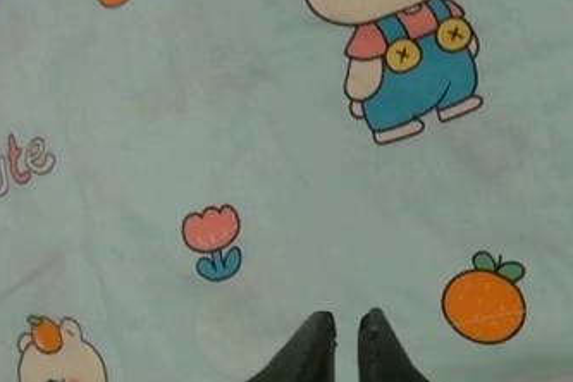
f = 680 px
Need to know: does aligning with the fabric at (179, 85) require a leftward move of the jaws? yes
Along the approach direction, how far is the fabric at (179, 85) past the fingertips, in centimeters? around 20.1 centimeters
